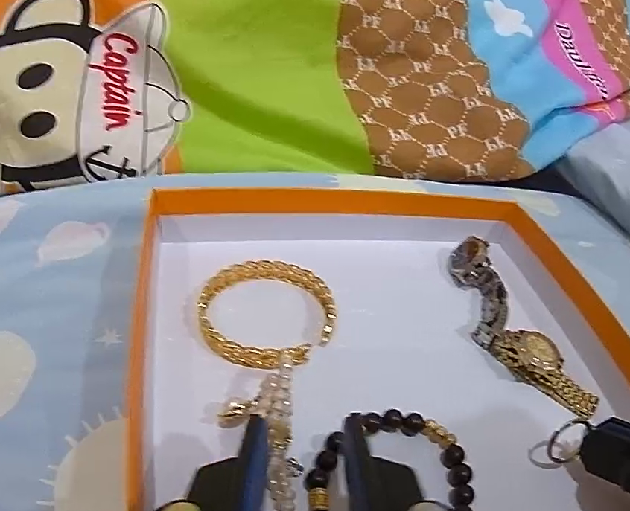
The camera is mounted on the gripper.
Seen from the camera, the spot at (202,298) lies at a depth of 18.7 cm.
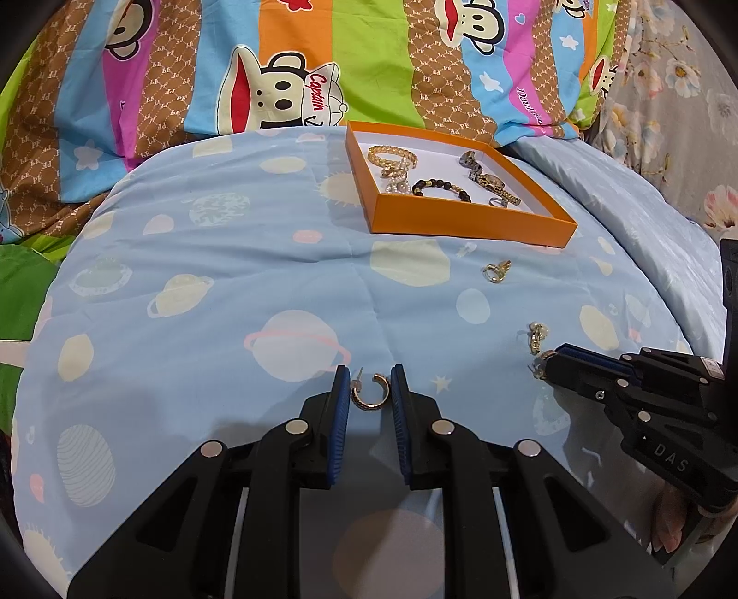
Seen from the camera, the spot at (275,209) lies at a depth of 20.4 cm.
